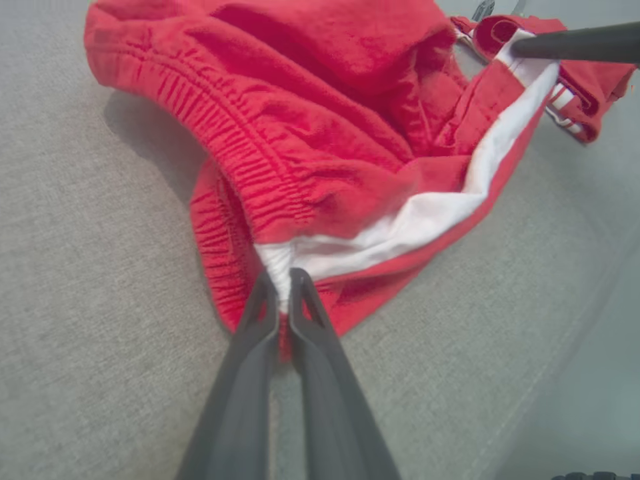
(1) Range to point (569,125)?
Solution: 307 millimeters
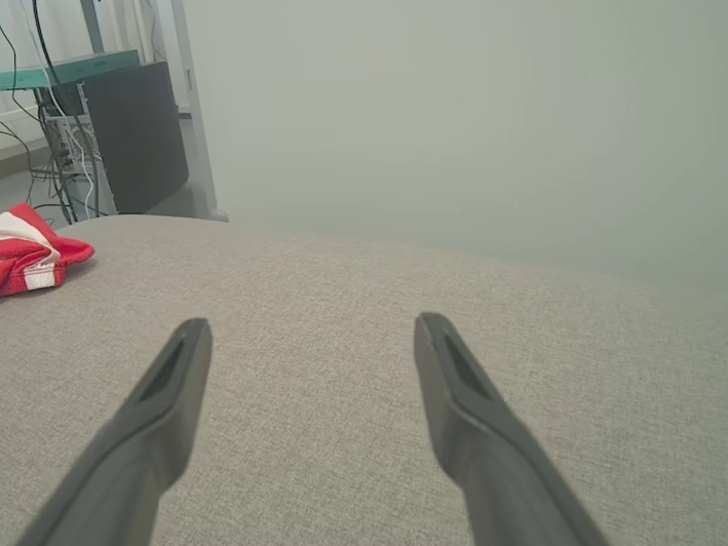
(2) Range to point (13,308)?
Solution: 411 millimeters
